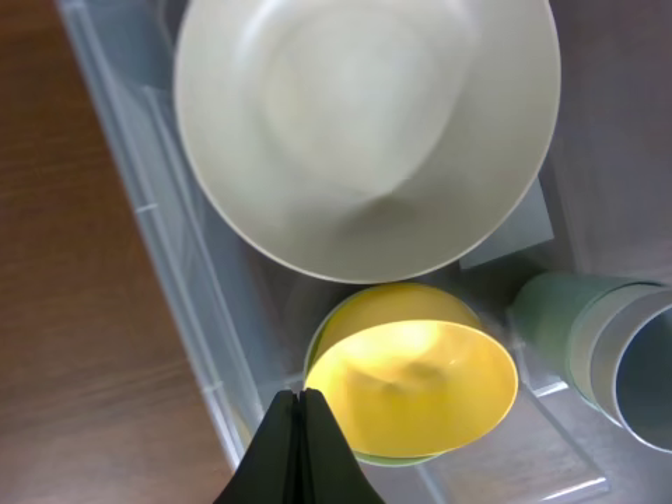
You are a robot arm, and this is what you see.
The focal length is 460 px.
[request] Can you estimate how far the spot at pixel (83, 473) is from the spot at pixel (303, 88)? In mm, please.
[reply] 320 millimetres.
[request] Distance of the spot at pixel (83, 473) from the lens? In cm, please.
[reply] 32.7 centimetres.
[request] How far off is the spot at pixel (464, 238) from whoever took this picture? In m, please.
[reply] 0.267 metres.
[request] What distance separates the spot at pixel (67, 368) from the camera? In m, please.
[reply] 0.314 metres.
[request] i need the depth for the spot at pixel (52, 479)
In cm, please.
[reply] 32.5 centimetres.
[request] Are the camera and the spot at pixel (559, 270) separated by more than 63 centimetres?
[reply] Nope.
